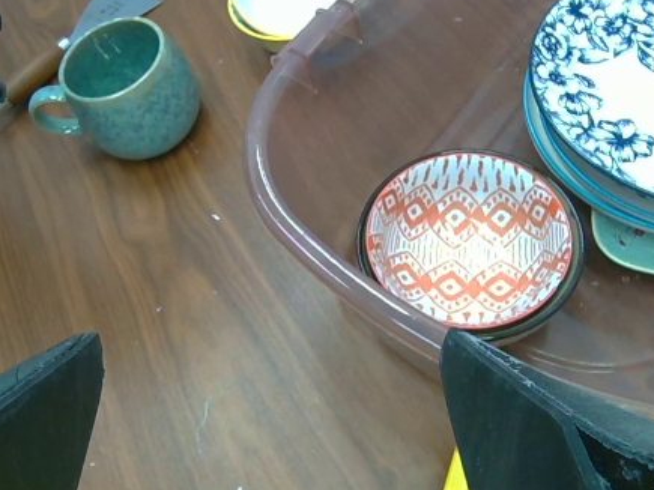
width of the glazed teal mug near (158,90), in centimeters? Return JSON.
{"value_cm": 11.9}
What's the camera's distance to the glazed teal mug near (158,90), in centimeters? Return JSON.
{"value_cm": 46.3}
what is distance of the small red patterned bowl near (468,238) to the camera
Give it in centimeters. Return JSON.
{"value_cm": 39.5}
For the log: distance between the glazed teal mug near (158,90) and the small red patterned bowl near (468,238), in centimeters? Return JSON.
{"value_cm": 26.0}
